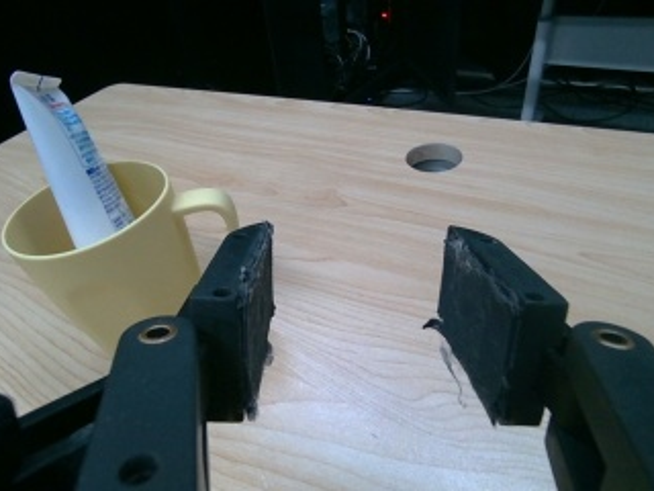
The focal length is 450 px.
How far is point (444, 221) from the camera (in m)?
0.332
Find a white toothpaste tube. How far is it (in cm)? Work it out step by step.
Location: (95, 211)
Opposite edges: (41, 163), (91, 141)
Apparent size = √((91 - 41)² + (163 - 141)²) = 55 px
True size ≈ 2.8 cm
Distance = focal length · true size / apparent size = 450 · 2.8 / 55 = 22.9 cm
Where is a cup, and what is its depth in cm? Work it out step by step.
Location: (117, 281)
Opposite edges: (53, 302), (173, 187)
Apparent size = √((173 - 53)² + (302 - 187)²) = 166 px
True size ≈ 8.3 cm
Distance = focal length · true size / apparent size = 450 · 8.3 / 166 = 22.5 cm
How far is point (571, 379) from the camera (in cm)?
6.7
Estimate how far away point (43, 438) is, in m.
0.063
